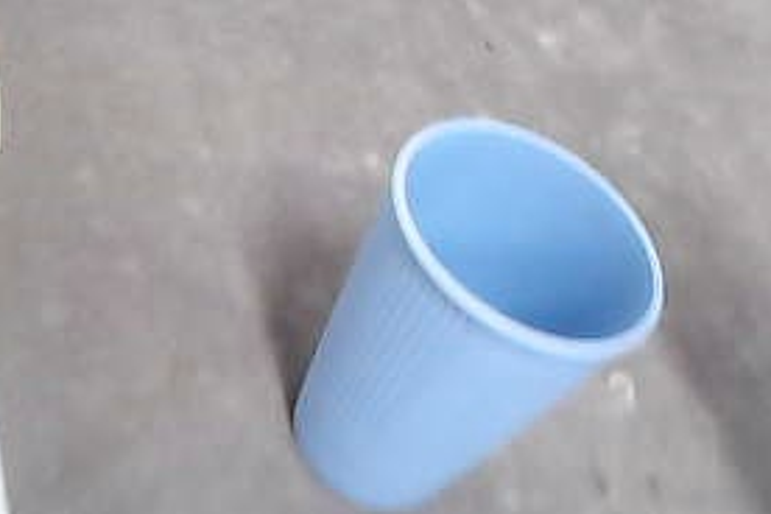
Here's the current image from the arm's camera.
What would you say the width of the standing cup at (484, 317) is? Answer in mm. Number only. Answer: 73
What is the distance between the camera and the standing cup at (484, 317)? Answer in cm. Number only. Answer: 31.6
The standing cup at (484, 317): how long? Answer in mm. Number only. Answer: 120
